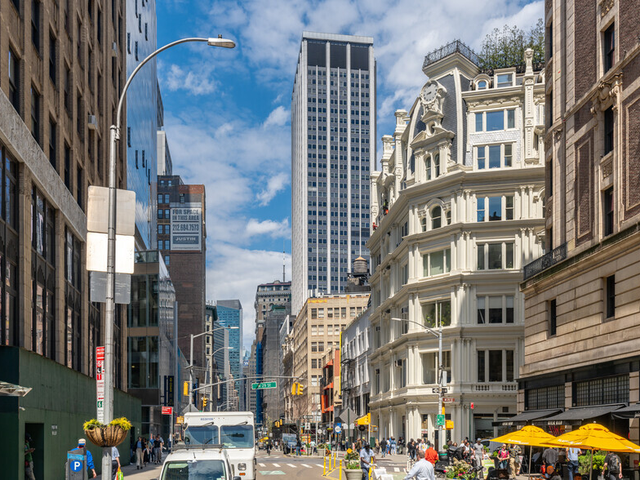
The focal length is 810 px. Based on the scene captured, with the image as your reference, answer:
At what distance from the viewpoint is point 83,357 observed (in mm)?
37862

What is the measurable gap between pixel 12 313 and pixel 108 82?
24785 millimetres

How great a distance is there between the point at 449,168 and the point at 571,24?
2510cm

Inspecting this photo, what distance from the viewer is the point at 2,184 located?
2515cm

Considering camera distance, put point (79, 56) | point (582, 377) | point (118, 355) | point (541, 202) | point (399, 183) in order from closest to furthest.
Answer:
point (582, 377) < point (79, 56) < point (118, 355) < point (541, 202) < point (399, 183)

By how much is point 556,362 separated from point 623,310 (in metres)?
6.89

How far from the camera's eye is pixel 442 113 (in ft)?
206

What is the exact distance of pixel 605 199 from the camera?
3203 centimetres

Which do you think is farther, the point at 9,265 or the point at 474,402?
the point at 474,402

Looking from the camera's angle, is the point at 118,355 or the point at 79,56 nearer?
the point at 79,56

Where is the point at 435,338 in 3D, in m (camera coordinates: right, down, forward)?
(8.69, 7.40, 60.88)

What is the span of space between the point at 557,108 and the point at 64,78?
872 inches

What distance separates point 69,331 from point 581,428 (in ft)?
73.2

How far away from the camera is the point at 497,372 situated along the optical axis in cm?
5855

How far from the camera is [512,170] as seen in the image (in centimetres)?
5862

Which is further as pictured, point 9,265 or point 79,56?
point 79,56

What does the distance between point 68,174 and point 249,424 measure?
617 inches

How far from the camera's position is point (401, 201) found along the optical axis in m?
66.0

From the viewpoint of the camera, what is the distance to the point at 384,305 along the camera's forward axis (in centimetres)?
7327

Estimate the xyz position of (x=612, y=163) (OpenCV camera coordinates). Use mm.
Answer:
(11329, -2955, 31343)

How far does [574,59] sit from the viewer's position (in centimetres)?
3558

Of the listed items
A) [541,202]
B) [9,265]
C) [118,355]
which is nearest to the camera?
[9,265]

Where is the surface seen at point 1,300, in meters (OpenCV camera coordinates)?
(-9.66, 1.82, 24.46)
